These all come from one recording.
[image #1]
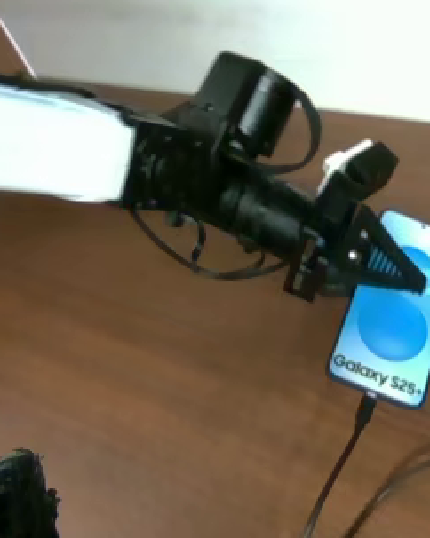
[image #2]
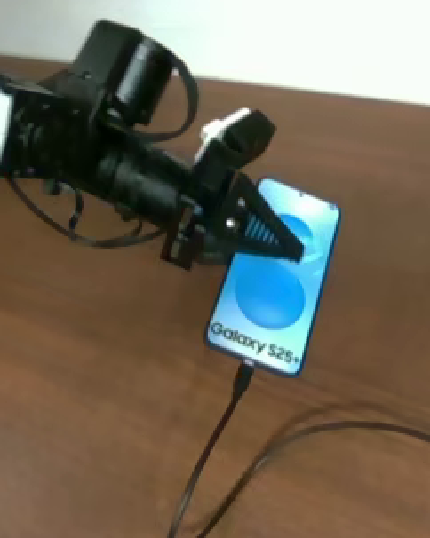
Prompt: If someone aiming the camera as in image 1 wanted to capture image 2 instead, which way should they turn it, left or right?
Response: right

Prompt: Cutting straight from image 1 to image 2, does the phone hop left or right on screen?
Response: left

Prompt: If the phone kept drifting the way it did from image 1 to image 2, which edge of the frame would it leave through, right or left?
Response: left

